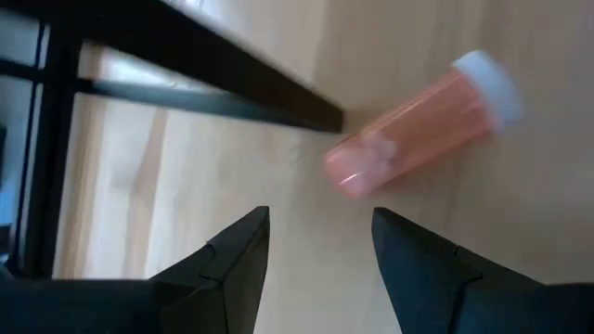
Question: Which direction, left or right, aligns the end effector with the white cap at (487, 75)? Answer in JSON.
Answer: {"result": "right"}

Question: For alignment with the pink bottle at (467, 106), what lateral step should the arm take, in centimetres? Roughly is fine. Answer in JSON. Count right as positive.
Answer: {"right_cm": 5}

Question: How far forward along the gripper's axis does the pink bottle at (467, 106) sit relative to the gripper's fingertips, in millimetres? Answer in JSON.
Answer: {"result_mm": 14}

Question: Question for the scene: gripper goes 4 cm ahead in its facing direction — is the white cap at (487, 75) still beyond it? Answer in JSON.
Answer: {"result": false}

